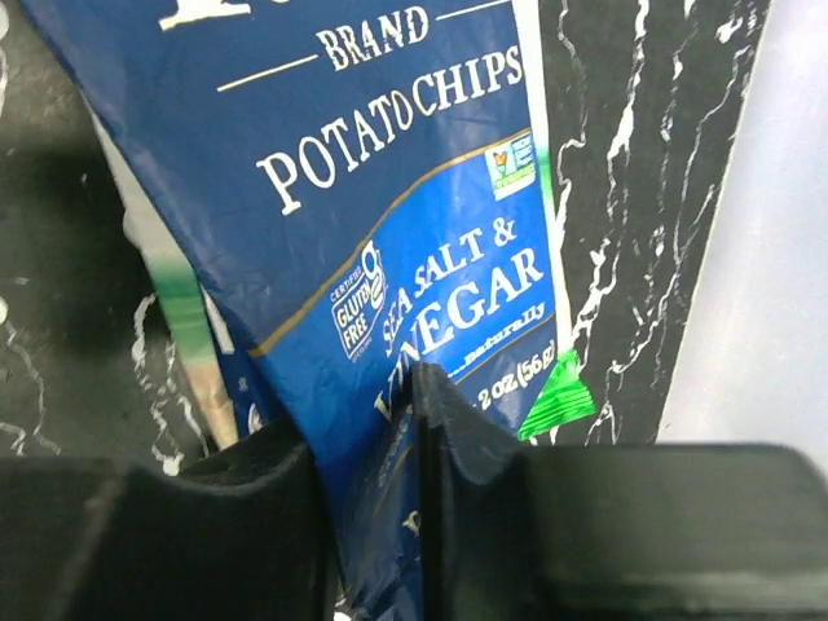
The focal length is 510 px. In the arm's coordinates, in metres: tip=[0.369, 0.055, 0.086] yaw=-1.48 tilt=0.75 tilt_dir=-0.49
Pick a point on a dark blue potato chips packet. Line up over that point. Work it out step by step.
Dark blue potato chips packet: pixel (388, 220)
Where the gripper would land: (387, 372)
Offset right in the picture ≈ 0.000 m
Offset up in the picture ≈ 0.044 m
Picture right, in the arm's axes = (cos(yaw), sin(yaw)) = (cos(-1.48), sin(-1.48)) = (0.091, -0.996)
Picture up, in the arm's axes = (-sin(yaw), cos(yaw)) = (0.996, 0.091)
Move = offset right · picture right + offset up · picture up = 0.000 · (0.091, -0.996) + 0.044 · (0.996, 0.091) = (0.044, 0.004) m
Target = tip + move = (0.369, 0.055) + (0.044, 0.004) = (0.413, 0.059) m
Distance to move = √(0.044² + 0.004²) = 0.044 m
Lined up already (within 0.02 m)? 0.044 ≥ 0.02, so no
